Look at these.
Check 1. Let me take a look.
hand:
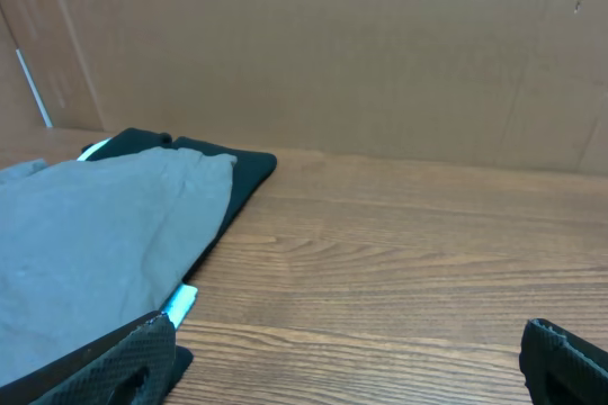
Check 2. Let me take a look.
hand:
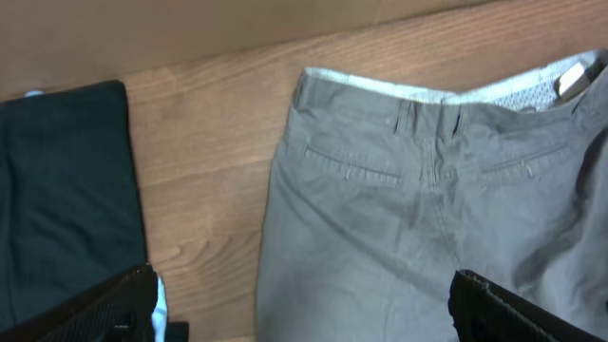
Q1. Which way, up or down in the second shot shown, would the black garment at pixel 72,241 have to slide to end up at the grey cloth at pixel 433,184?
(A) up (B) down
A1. A

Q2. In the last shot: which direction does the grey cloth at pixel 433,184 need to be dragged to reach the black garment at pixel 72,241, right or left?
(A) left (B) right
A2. A

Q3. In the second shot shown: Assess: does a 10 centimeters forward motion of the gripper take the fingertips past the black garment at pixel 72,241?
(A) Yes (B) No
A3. B

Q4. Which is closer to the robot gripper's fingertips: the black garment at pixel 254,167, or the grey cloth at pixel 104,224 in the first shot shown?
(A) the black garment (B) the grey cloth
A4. B

